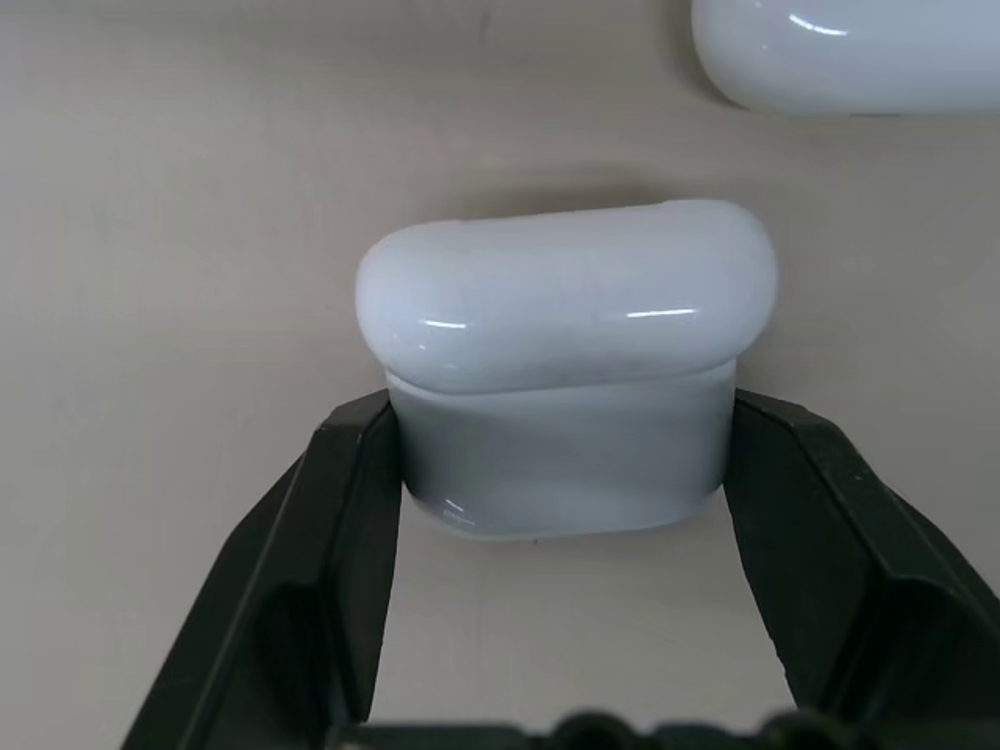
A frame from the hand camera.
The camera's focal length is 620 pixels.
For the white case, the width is 1.8 inches.
